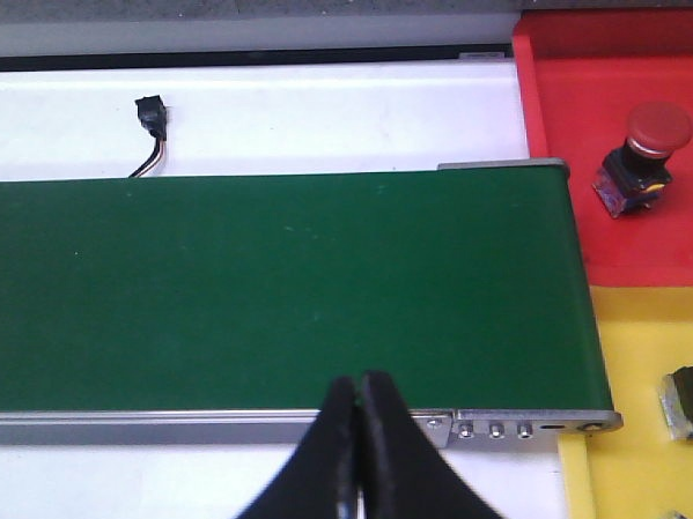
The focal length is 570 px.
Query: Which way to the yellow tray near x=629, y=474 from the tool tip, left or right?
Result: My answer: right.
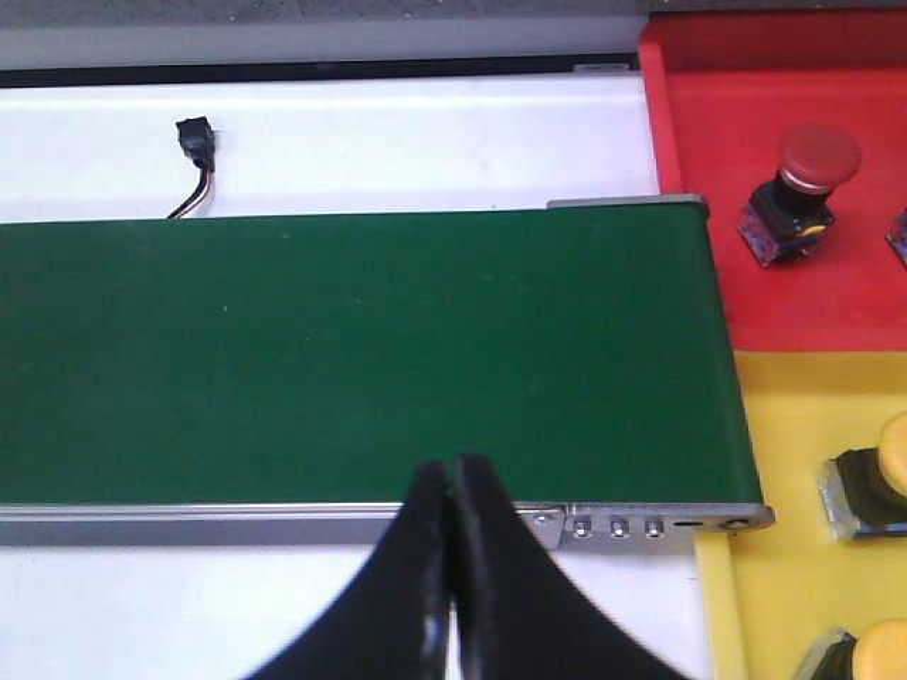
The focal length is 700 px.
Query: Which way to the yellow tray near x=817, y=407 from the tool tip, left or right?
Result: My answer: right.
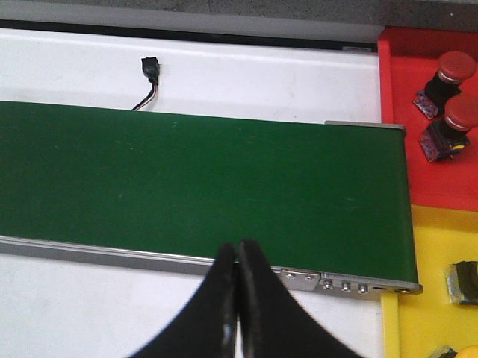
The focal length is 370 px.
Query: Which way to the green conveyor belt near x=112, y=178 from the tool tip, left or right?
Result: My answer: left.
